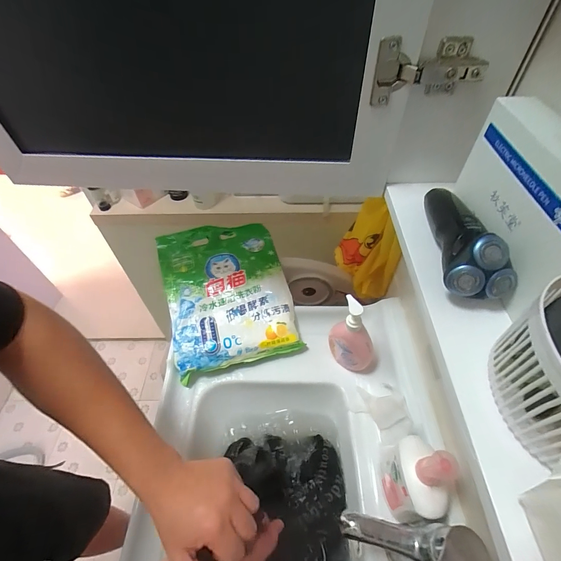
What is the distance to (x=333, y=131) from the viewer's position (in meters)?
0.41

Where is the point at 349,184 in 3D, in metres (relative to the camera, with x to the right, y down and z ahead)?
(0.094, -0.131, 0.424)

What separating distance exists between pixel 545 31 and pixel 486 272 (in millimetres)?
241

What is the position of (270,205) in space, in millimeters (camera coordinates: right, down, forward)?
(-27, -210, 876)

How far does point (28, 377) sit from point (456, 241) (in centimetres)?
46.3

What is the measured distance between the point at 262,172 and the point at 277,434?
497mm

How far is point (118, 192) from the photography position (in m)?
0.86

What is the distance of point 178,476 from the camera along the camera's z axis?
0.35 m

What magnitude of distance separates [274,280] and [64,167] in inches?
16.17

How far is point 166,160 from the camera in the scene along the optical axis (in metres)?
0.41

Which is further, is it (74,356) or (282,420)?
(282,420)

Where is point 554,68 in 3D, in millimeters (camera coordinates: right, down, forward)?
(278, -215, 316)

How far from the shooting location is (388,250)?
0.69 m

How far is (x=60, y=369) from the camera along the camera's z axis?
352 millimetres

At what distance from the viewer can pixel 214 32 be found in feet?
0.43

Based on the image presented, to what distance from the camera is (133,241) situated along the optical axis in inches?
36.89

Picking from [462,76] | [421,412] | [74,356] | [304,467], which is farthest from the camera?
[304,467]

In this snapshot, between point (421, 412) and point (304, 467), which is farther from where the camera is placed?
point (304, 467)

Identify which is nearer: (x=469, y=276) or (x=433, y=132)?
(x=469, y=276)

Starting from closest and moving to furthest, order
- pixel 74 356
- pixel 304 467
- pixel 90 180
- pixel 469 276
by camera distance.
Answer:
pixel 469 276 → pixel 74 356 → pixel 90 180 → pixel 304 467

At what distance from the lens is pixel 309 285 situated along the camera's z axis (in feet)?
2.59

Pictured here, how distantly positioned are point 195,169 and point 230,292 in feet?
1.01

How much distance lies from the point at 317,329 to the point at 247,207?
0.41 m
